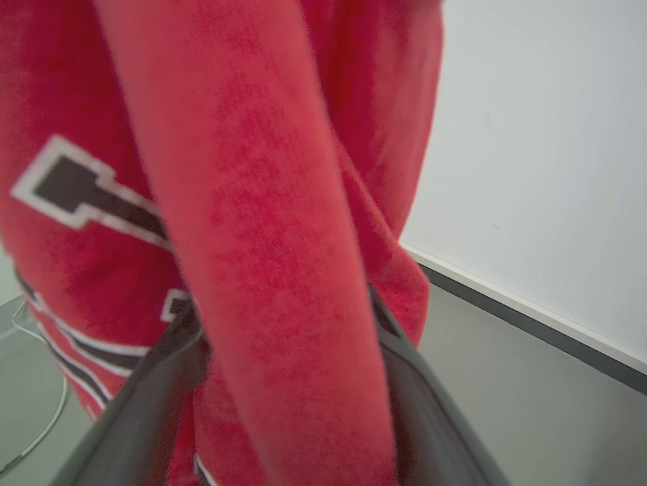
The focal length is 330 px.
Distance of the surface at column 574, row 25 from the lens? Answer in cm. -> around 45.8 centimetres
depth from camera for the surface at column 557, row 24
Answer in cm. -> around 47.0 centimetres
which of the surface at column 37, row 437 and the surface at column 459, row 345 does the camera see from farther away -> the surface at column 459, row 345
